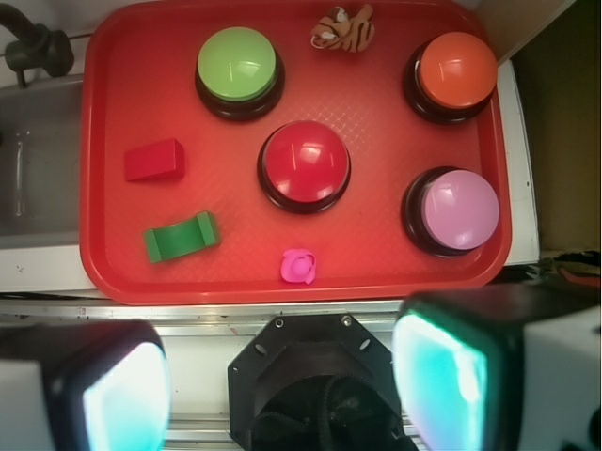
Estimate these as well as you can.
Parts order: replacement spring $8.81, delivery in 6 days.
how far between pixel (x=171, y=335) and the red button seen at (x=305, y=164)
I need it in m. 0.202 meters
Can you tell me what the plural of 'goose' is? The plural of 'goose' is 'geese'.
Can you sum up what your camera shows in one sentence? A red tray holds four dome-shaped push buttons in green, red, orange and pink, along with a red block, a green block with a curved cutout, a small pink item and a brown striped toy, with a sink to the left and gripper parts along the bottom.
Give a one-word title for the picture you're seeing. Buttons
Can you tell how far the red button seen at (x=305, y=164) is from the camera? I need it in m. 0.273 meters
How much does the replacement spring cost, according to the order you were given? The replacement spring costs $8.81.
